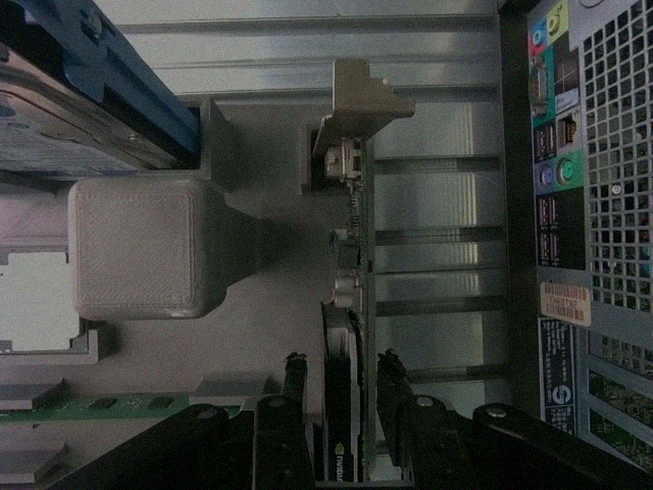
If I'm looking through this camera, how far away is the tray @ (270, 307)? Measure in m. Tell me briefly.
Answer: Somewhere near 0.220 m.
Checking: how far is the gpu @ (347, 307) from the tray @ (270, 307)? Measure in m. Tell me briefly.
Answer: I'd say 0.077 m.
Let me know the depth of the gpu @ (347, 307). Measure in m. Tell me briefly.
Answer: It's about 0.154 m away.
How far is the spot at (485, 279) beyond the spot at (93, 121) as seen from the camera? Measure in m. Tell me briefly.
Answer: Roughly 0.113 m farther from the camera.
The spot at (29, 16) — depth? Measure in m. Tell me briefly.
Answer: Looks like 0.072 m.
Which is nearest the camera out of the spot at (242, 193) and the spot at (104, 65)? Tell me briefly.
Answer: The spot at (104, 65) sits closer.
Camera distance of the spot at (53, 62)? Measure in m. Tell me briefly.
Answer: Estimated at 0.084 m.
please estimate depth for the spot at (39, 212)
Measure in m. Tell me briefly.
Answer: It's about 0.212 m away.
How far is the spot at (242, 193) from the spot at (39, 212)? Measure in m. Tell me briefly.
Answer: roughly 0.108 m
